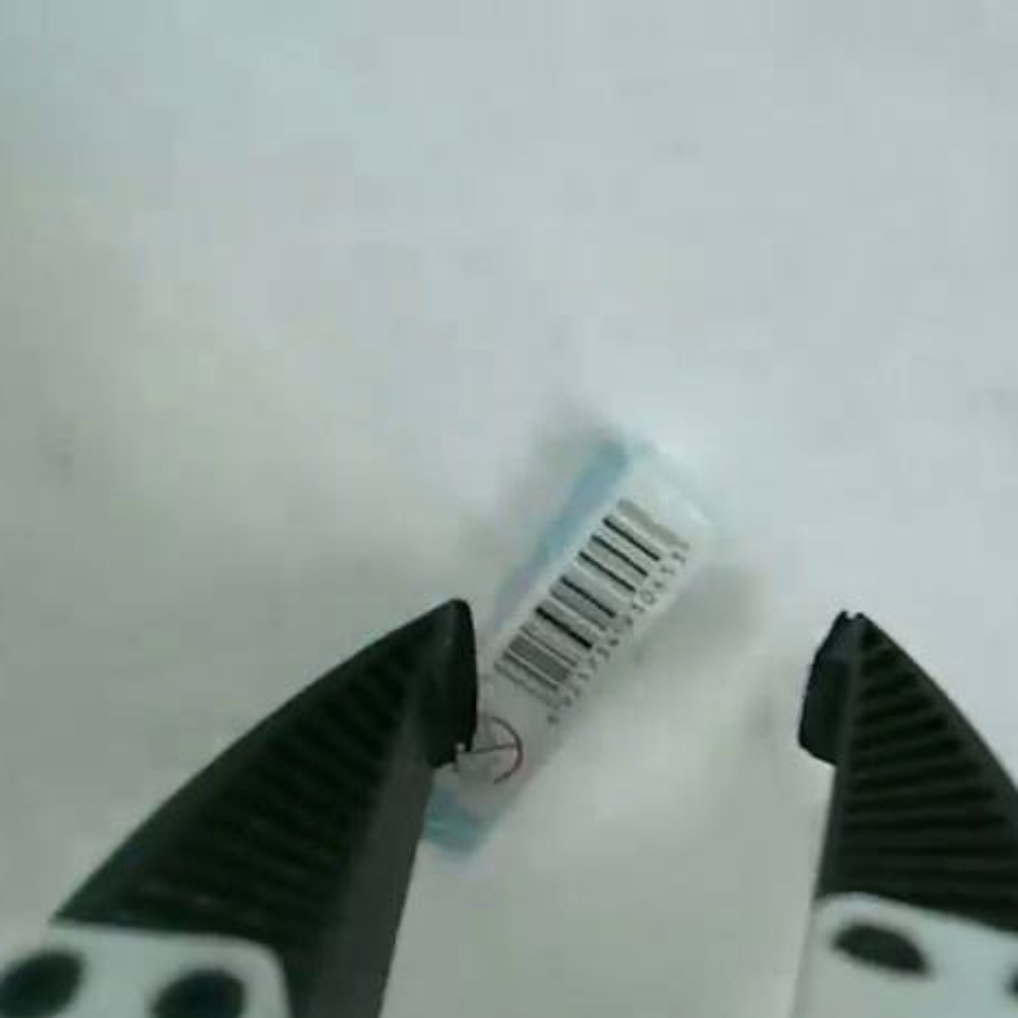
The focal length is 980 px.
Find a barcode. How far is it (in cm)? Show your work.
Pixel: (584, 610)
Endpoints: (527, 688), (654, 521)
Apparent size = sqrt((654 - 527)^2 + (688 - 521)^2) = 210 px
Real size ≈ 3.4 cm
Depth = focal length * real size / apparent size = 980 * 3.4 / 210 = 15.9 cm
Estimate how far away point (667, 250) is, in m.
0.136
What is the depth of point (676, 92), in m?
0.130
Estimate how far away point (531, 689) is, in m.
0.157
